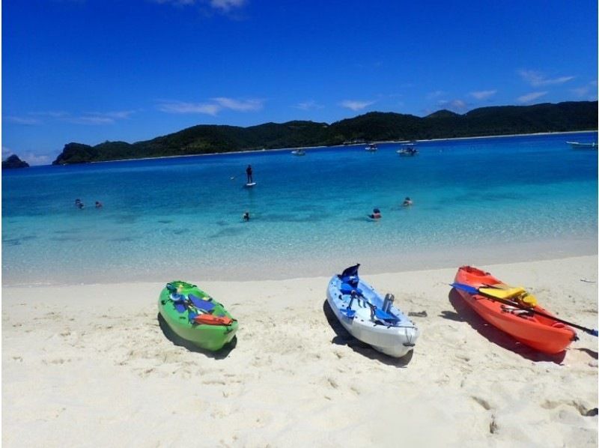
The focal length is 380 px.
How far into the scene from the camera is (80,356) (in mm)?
5926

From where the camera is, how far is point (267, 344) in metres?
6.30

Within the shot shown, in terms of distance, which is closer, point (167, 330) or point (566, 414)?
point (566, 414)

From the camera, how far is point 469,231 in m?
13.7

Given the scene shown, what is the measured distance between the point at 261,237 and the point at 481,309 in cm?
868

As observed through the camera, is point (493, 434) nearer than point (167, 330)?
Yes

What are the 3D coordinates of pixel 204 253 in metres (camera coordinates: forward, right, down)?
(12.49, -3.12, 0.97)

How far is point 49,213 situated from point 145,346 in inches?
839

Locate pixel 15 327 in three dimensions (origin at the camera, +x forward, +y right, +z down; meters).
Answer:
(7.33, -5.45, 1.99)

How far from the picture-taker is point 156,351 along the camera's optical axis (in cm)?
608

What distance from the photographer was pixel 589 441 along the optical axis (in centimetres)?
364

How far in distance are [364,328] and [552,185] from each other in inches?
895

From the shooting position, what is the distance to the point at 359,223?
15758 mm

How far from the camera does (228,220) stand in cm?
1748

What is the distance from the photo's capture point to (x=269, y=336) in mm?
6570

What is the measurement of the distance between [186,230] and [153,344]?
396 inches

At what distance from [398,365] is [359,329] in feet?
2.71

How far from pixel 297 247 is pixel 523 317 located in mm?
7390

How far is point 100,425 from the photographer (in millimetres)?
4180

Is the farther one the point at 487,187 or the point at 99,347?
the point at 487,187

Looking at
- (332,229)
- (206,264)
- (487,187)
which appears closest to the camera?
(206,264)

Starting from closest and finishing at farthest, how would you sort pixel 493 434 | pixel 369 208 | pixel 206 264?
pixel 493 434, pixel 206 264, pixel 369 208

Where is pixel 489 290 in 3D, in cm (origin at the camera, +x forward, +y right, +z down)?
(711, 353, 123)
